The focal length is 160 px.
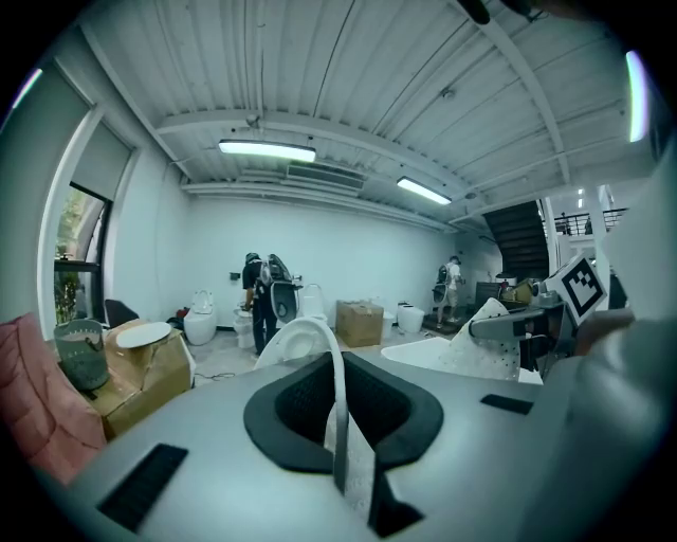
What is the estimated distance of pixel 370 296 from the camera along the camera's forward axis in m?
3.471

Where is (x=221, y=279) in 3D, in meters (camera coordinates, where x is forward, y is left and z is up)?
(2.541, 2.074, -0.122)

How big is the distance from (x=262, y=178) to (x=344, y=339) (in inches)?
125.51

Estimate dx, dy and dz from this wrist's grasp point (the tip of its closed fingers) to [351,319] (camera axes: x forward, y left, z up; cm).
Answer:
(246.1, -24.5, -70.4)

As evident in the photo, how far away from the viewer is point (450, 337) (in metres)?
2.786

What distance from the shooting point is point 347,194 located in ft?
9.110

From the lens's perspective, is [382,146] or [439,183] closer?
[382,146]

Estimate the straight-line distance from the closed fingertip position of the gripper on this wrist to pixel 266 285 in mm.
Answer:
1684

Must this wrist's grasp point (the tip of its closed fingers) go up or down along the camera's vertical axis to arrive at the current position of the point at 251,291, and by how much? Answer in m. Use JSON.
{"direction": "down", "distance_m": 0.167}

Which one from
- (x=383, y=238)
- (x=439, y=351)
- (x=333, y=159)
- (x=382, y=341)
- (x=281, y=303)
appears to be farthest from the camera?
(x=383, y=238)

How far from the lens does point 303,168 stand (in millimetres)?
2191

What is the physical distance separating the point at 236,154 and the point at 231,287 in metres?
2.250

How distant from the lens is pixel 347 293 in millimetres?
3301

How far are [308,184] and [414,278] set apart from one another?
3277 mm

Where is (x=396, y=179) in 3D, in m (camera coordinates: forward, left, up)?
(2.578, -1.089, 1.712)

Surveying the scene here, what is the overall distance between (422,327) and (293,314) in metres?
3.230

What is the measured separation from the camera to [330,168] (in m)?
2.313

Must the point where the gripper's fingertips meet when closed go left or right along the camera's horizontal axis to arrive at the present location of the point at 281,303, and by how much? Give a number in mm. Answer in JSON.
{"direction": "left", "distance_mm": 574}

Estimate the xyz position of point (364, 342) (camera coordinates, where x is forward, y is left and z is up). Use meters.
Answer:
(2.546, -0.471, -1.164)

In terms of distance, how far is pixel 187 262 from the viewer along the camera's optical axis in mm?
2324

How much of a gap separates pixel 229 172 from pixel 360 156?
2.326 meters

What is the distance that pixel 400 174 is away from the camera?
241.7 cm

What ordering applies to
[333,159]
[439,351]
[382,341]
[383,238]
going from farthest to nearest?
1. [383,238]
2. [382,341]
3. [333,159]
4. [439,351]

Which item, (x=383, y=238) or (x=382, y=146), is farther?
(x=383, y=238)

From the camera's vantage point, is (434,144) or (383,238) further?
(383,238)

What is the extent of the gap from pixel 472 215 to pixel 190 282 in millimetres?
6013

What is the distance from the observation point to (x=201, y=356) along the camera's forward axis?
1608 mm
